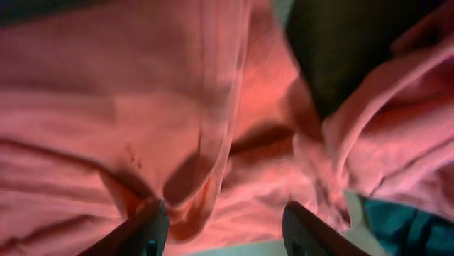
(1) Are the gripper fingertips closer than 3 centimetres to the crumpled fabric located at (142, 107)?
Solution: no
